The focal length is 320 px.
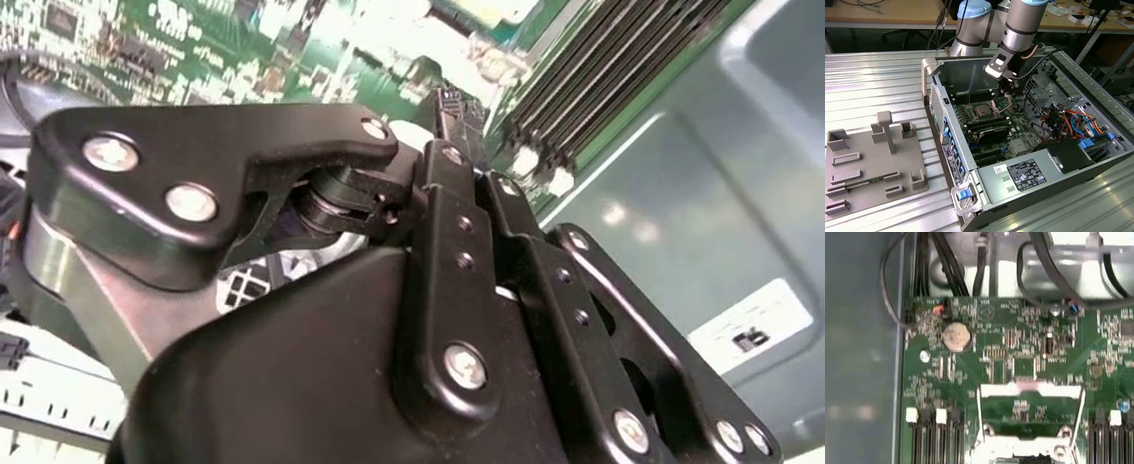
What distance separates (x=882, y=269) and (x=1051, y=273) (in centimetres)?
10.3

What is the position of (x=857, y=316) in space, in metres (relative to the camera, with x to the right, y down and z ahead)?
(-0.065, -0.017, 0.173)

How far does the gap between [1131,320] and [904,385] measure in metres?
0.170

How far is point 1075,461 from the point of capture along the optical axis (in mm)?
213

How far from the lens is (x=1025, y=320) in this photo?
229 mm

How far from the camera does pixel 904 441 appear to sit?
233 millimetres

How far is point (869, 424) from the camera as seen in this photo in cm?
19.2

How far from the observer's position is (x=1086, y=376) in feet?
0.731

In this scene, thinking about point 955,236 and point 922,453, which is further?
point 955,236

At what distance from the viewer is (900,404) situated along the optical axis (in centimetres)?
23.6

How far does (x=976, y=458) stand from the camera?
0.226 meters

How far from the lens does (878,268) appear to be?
19.7cm

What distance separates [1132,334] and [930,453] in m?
0.166

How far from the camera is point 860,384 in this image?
0.588ft

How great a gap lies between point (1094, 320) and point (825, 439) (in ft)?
0.594

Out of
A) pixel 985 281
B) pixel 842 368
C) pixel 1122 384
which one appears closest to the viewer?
pixel 842 368

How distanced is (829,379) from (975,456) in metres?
0.119

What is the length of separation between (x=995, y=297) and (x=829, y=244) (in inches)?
4.72

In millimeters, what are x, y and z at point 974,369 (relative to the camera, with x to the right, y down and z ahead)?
(-3, 15, 231)

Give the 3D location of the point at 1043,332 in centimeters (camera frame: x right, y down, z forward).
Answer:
(4.6, -1.1, 22.7)

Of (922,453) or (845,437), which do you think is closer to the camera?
(845,437)

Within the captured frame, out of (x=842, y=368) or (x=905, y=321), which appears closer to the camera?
(x=842, y=368)

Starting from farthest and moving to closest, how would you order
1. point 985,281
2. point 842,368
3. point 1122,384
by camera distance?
1. point 985,281
2. point 1122,384
3. point 842,368
